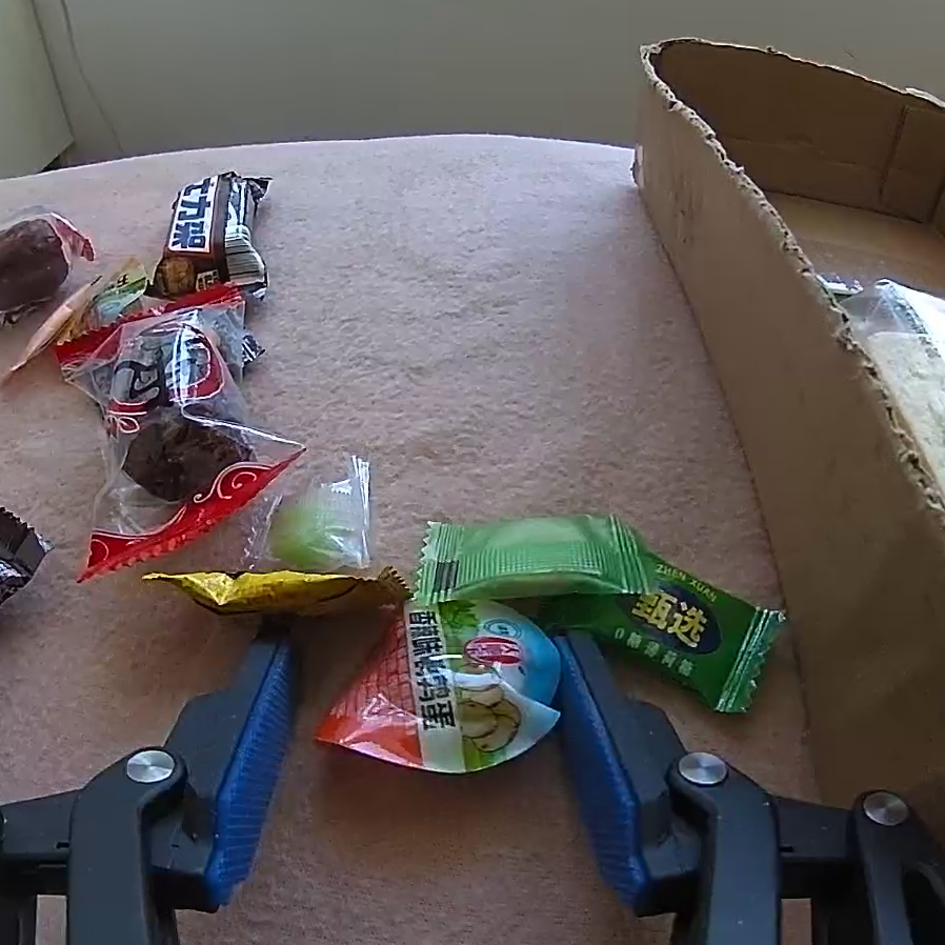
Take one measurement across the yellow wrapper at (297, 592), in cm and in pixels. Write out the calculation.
Real size ~ 4.2 cm
Edge pixels: (184, 594), (408, 592)
Apparent size = sqrt((408 - 184)**2 + (594 - 592)**2) = 224 px
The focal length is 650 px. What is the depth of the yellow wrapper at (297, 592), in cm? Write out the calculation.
Distance = focal length * real size / apparent size = 650 * 4.2 / 224 = 12.2 cm
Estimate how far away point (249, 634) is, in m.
0.13
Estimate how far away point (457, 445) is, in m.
0.15
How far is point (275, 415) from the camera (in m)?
0.17
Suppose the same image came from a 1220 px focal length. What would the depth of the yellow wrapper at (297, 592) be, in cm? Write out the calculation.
Distance = focal length * real size / apparent size = 1220 * 4.2 / 224 = 22.9 cm
